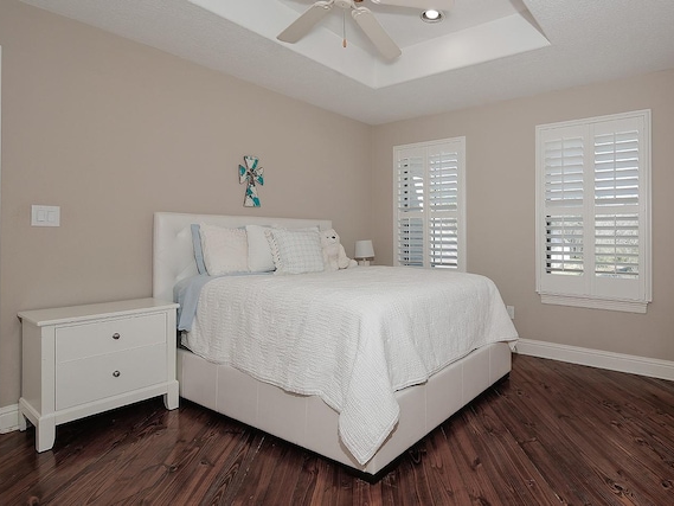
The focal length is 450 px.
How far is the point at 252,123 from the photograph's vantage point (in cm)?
379

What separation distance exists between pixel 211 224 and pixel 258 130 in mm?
1022

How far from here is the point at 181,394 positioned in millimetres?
2823

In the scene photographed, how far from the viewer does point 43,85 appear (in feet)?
8.29

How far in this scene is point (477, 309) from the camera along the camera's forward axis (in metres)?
2.93

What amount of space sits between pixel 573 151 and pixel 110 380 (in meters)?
3.86

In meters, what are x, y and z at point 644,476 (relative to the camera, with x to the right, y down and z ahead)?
(1.38, 1.00, 2.07)

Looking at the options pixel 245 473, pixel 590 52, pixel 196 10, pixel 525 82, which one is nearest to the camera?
pixel 245 473

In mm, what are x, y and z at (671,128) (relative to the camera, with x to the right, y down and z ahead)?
(2504, -934, 3477)

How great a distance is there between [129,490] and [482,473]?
1.55 meters

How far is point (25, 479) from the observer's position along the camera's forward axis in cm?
193

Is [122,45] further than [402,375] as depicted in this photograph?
Yes

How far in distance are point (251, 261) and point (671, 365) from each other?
128 inches

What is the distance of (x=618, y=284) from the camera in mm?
3688

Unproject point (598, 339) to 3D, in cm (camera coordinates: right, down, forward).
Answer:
(217, 72, 383)

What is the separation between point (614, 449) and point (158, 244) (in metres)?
2.89

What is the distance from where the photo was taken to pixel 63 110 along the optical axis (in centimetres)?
261

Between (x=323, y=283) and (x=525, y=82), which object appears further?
(x=525, y=82)

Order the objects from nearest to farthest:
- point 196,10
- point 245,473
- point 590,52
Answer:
point 245,473 → point 196,10 → point 590,52

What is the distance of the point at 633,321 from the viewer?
3684mm

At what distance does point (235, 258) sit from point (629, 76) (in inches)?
133

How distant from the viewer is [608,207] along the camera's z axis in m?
3.72

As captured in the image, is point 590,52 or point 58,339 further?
point 590,52
